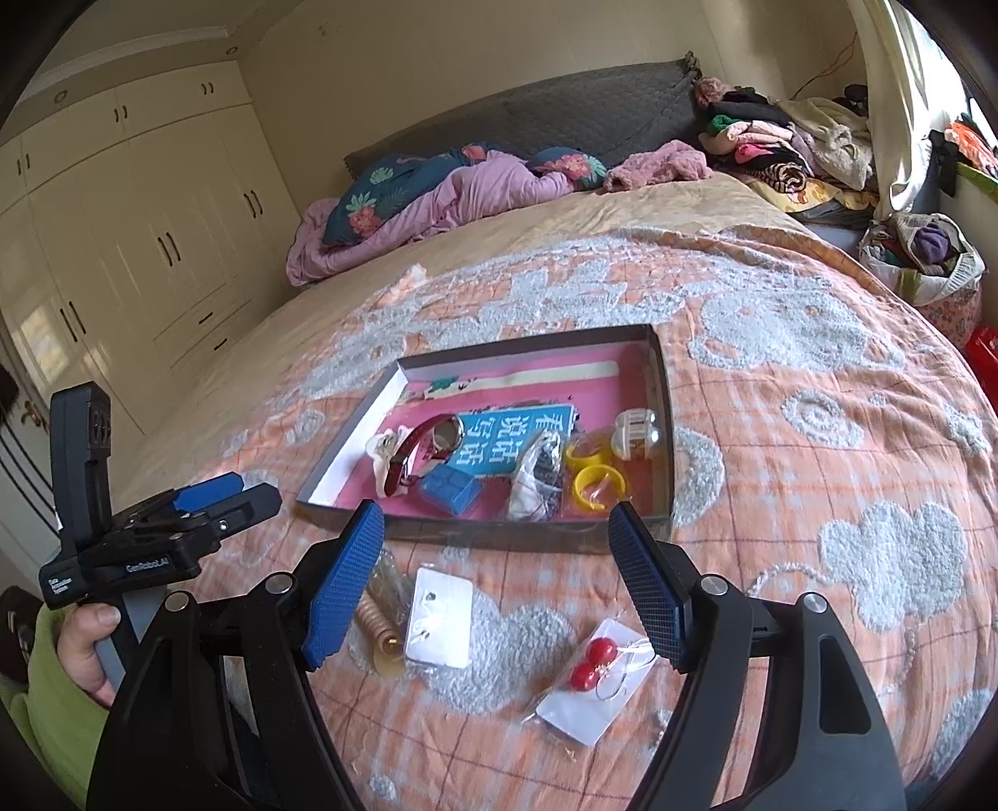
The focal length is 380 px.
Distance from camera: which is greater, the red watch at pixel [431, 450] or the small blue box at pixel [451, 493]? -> The red watch
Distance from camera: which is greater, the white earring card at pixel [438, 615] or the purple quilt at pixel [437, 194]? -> The purple quilt
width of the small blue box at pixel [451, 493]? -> Around 3.2 cm
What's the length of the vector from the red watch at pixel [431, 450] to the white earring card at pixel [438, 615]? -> Around 17.8 cm
